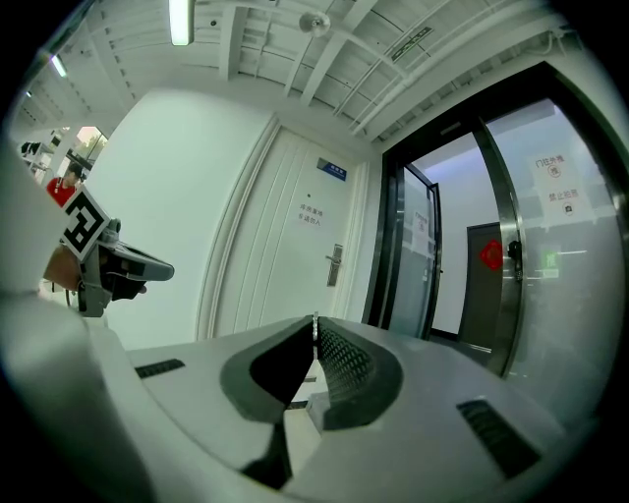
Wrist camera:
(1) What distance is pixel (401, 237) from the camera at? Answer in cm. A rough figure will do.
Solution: 117
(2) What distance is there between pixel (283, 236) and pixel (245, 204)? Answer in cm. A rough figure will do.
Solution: 32
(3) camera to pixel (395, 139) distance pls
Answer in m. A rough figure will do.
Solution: 1.27
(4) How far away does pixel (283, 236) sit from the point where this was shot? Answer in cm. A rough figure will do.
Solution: 98
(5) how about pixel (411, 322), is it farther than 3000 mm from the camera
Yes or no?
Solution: No
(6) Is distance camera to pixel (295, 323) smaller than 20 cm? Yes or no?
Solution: Yes
